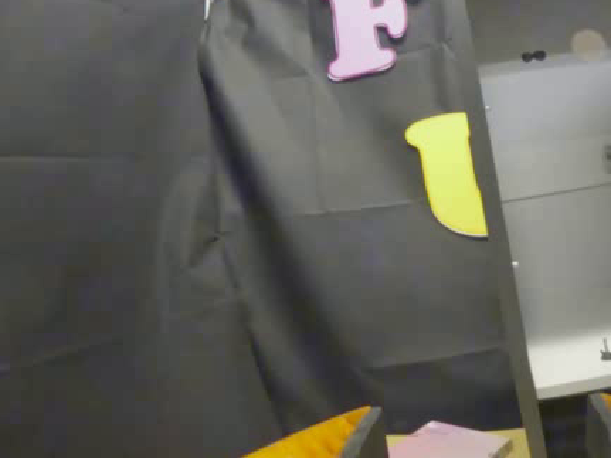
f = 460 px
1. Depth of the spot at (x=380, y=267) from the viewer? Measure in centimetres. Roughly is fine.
104 centimetres
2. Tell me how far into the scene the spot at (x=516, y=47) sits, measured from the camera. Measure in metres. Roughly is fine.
0.59 metres
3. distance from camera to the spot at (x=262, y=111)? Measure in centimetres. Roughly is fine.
118 centimetres
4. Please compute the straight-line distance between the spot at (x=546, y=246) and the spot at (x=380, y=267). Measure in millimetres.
477 millimetres
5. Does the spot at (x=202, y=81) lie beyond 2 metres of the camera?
no
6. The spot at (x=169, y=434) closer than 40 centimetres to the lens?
no
